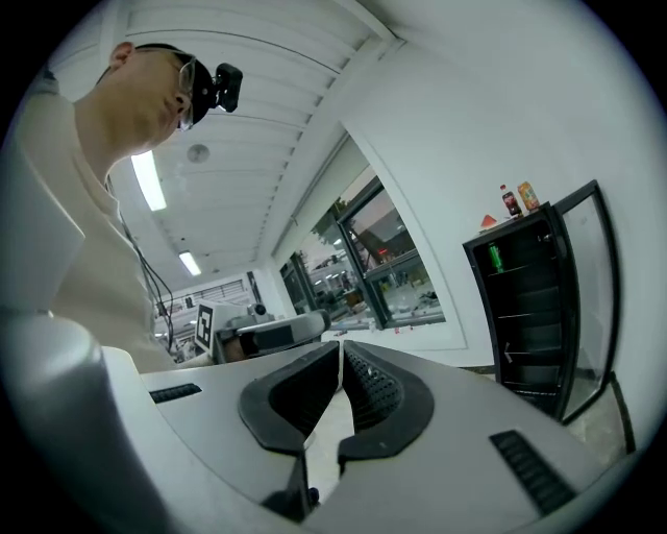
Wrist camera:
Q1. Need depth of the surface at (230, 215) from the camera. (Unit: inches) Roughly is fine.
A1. 94 in

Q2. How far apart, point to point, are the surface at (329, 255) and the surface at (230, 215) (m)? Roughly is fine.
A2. 1.92 m

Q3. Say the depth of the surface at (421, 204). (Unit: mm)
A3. 986 mm

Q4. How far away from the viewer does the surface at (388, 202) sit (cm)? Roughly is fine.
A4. 151 cm

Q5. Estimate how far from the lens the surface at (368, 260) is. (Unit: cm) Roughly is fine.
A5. 188 cm

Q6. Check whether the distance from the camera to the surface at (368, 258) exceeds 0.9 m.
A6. yes

